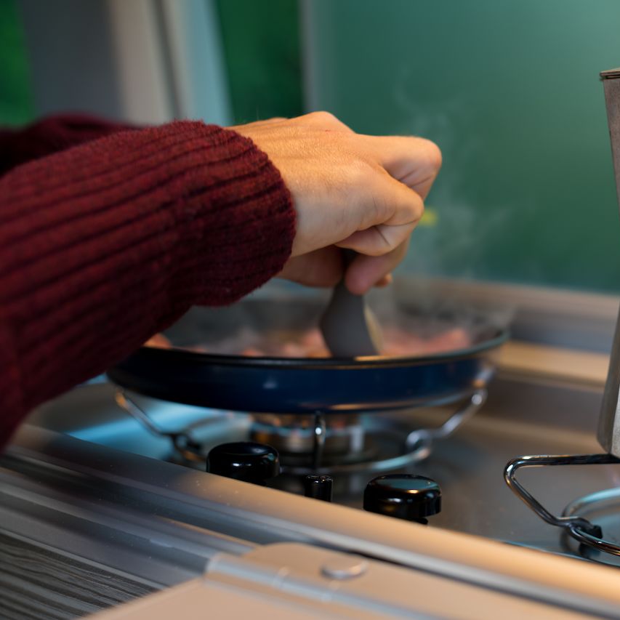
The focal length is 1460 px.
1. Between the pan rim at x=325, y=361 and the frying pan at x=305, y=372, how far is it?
Approximately 1.2 centimeters.
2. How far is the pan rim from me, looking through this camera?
That's 77.2 centimeters.
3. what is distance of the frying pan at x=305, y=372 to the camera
The frying pan at x=305, y=372 sits about 77.3 centimeters away.
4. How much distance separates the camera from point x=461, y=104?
110.2 centimeters, roughly.
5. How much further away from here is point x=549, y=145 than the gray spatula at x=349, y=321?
Roughly 23.0 centimeters.
